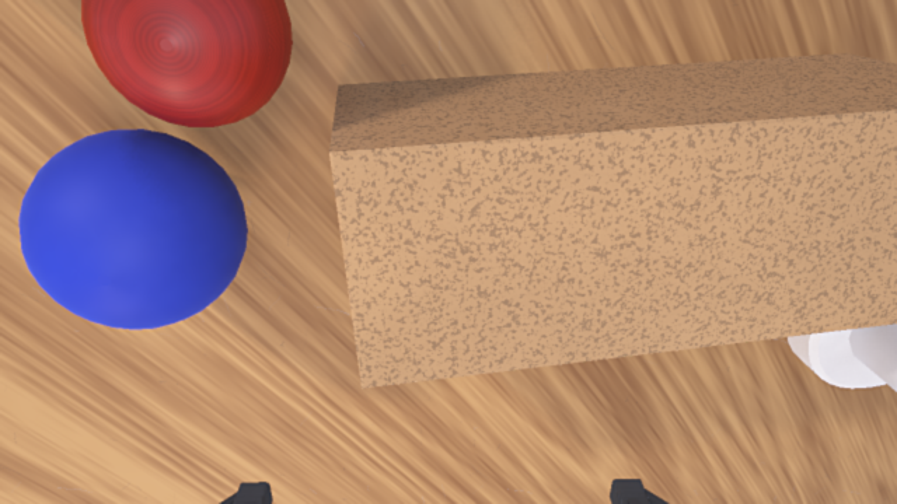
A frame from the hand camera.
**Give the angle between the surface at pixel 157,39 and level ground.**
7 degrees

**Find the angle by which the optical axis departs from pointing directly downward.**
29 degrees

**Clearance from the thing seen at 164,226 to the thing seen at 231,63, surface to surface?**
0.7 cm

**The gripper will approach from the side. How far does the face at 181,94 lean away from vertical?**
62 degrees

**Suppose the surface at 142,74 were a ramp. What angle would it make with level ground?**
24 degrees

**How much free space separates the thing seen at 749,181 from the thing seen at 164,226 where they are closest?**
3.6 cm

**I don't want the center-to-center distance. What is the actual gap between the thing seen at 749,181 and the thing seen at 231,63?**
1.8 cm

